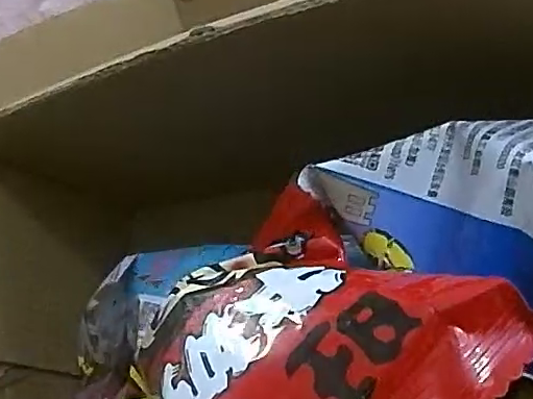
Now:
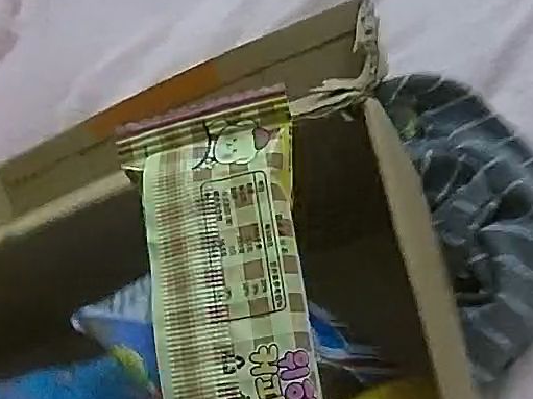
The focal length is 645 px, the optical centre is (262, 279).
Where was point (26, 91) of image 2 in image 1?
out of view
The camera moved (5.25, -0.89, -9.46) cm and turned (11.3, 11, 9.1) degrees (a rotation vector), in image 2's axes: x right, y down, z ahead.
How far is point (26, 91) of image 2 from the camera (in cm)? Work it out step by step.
Same point in image 1: out of view, so can't triangulate
Depth ≈ 61.9 cm
